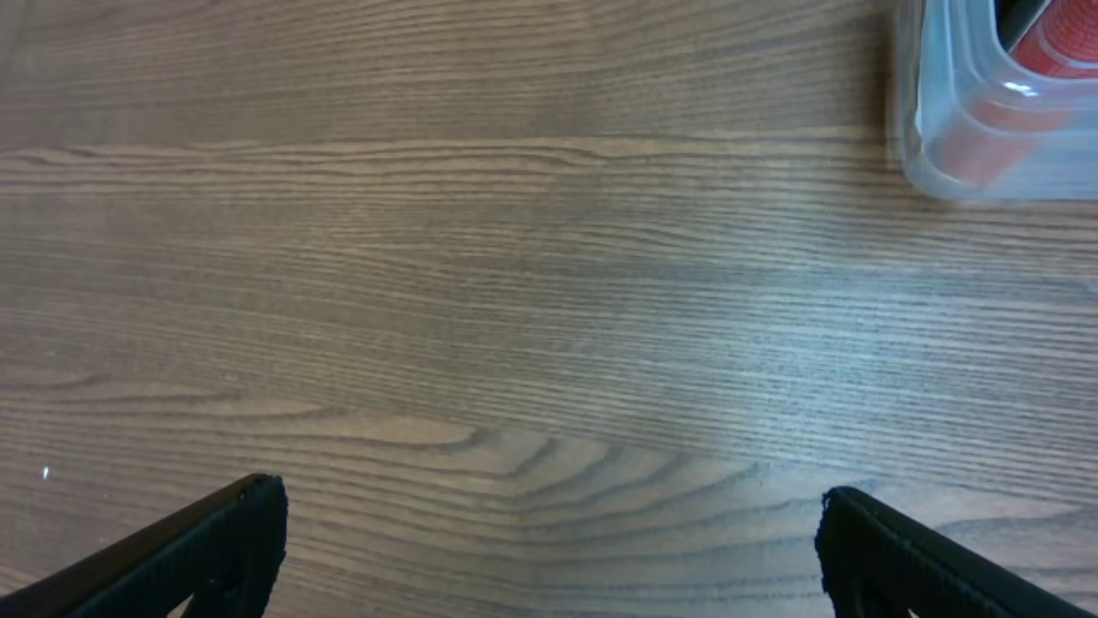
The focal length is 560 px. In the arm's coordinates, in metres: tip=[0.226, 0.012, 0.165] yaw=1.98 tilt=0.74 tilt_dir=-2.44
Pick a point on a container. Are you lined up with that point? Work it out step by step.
Container: at (997, 122)
Spot straight below the gripper: (641, 472)
Gap right in the picture ≈ 0.125 m
Gap up in the picture ≈ 0.114 m
Picture right, in the arm's axes = (cos(yaw), sin(yaw)) = (cos(1.98), sin(1.98)) = (-0.398, 0.917)
Picture up, in the arm's axes = (-sin(yaw), cos(yaw)) = (-0.917, -0.398)
Move = gap right × picture right + gap up × picture up = 0.125 × (-0.398, 0.917) + 0.114 × (-0.917, -0.398) = (-0.154, 0.069) m
New position = tip + move = (0.226, 0.012) + (-0.154, 0.069) = (0.072, 0.081) m
Distance to move = √((-0.154)² + 0.069²) = 0.169 m
Lined up (within 0.02 m)? 0.169 ≥ 0.02, so no
